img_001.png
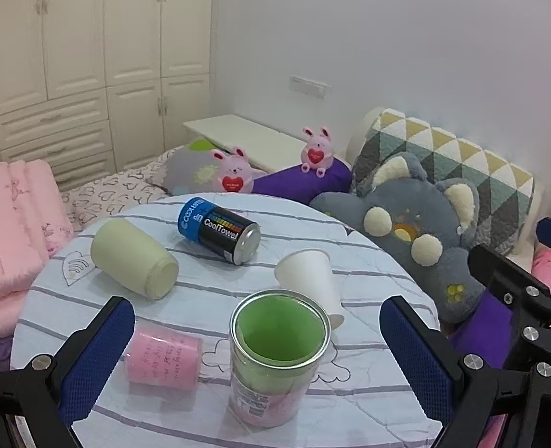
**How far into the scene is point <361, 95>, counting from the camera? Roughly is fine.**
I'd say 120 cm.

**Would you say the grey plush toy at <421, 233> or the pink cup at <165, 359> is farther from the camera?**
The grey plush toy, I'd say.

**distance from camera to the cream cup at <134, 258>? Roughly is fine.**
The camera is 32 cm from the cream cup at <134, 258>.

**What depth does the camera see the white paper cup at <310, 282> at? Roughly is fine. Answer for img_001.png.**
Its depth is about 32 cm.

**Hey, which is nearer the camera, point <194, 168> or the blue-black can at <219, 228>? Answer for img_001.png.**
The blue-black can at <219, 228>, it seems.

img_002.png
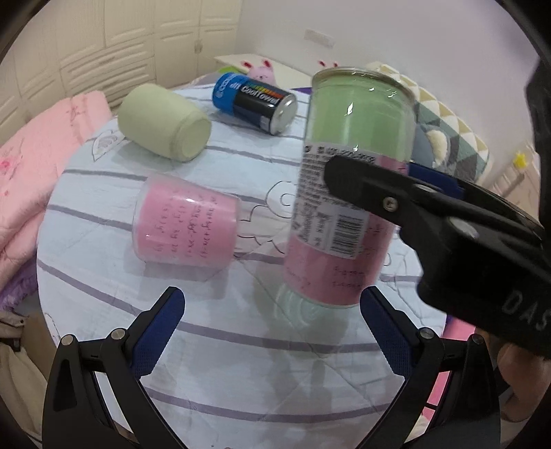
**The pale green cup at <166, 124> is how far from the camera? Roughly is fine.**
Depth: 17 cm.

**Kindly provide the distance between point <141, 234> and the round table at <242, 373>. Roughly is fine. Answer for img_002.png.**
Approximately 11 cm.

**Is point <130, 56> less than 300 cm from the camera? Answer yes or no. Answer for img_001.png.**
yes

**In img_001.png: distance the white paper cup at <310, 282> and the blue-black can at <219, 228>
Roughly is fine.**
Best guess: 15 cm.

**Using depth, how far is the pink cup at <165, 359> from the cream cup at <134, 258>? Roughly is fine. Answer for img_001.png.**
Approximately 14 cm.

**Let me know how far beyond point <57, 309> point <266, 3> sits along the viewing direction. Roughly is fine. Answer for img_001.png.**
I'd say 105 cm.

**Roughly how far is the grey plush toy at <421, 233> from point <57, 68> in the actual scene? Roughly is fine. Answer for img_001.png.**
Around 196 cm.

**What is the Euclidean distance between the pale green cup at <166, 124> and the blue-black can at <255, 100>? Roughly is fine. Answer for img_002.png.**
Around 12 cm.

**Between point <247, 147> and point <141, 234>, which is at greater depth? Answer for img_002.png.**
Point <247, 147> is the more distant one.

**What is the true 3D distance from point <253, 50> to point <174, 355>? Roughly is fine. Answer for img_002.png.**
~201 cm

